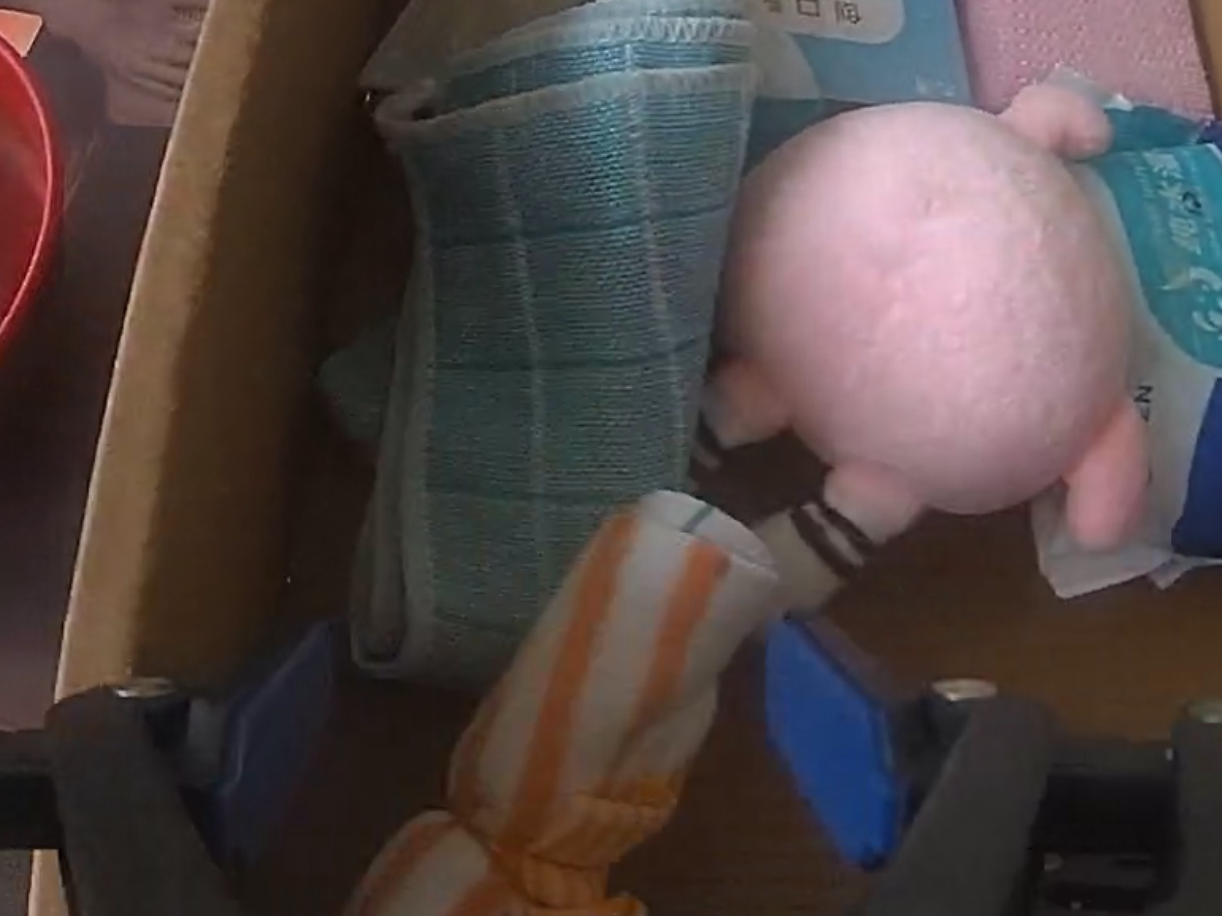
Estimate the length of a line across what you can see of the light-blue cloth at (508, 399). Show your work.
Physical span ≈ 13.9 cm
Edge pixels: (455, 684), (583, 3)
Span in the image = √((583 - 455)² + (684 - 3)²) = 693 px
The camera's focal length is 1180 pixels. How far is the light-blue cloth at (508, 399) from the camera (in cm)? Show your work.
Distance = focal length × physical span / span in the image = 1180 × 13.9 / 693 = 23.7 cm
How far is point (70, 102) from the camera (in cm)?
35.9
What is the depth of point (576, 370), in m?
0.24
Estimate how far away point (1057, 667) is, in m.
0.26
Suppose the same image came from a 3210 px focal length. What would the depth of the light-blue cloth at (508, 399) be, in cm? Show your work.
Distance = focal length × physical span / span in the image = 3210 × 13.9 / 693 = 64.4 cm
